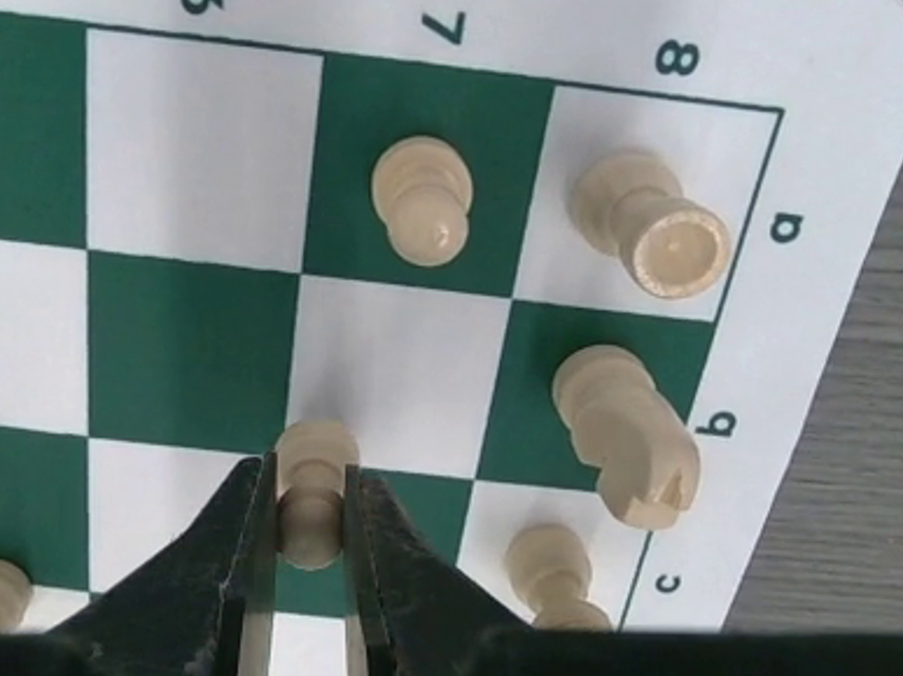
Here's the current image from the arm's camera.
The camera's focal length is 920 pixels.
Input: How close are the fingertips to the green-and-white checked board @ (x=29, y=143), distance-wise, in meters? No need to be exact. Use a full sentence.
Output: The separation between the fingertips and the green-and-white checked board measures 0.07 m.
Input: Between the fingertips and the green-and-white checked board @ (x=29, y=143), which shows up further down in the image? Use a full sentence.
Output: The fingertips are further down in the image.
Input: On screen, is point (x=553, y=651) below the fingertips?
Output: Yes.
